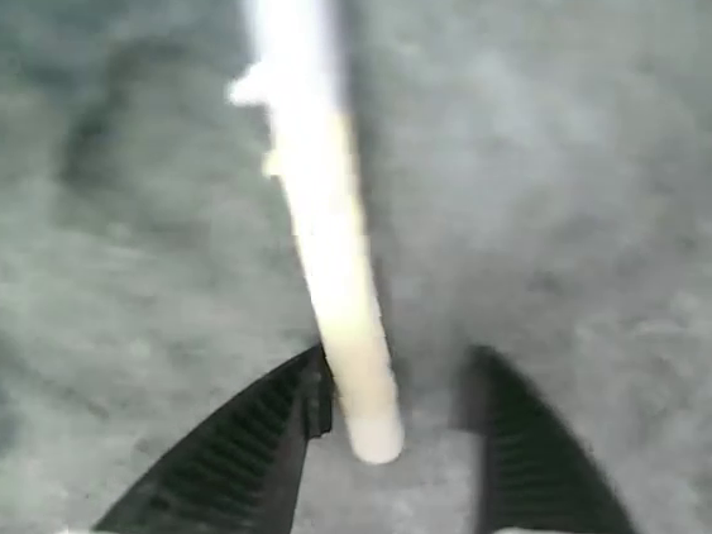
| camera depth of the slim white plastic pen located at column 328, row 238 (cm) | 10.3 |
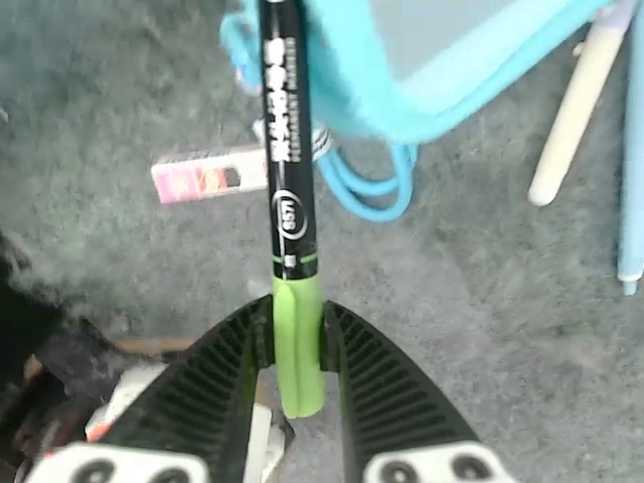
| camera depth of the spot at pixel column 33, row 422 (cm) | 24.4 |
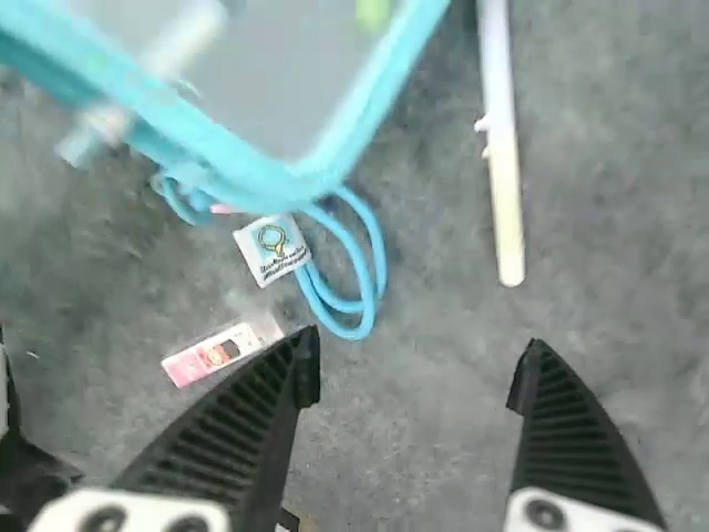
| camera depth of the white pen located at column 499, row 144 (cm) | 22.4 |
